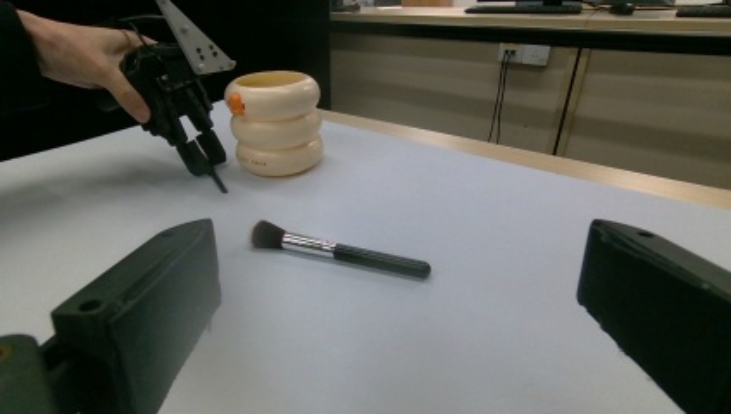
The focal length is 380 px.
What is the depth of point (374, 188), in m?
0.393
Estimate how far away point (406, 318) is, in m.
0.241
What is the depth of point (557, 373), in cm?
20.4
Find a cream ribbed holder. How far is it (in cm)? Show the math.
Location: (274, 125)
Edge pixels: (232, 127), (321, 121)
Apparent size = sqrt((321 - 232)**2 + (127 - 121)**2) = 89 px
Real size ~ 9.6 cm
Distance from the camera = focal length * real size / apparent size = 380 * 9.6 / 89 = 41.0 cm
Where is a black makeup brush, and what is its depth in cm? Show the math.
Location: (340, 250)
Edge pixels: (251, 233), (429, 267)
Apparent size = sqrt((429 - 251)**2 + (267 - 233)**2) = 181 px
Real size ~ 14.4 cm
Distance from the camera = focal length * real size / apparent size = 380 * 14.4 / 181 = 30.2 cm
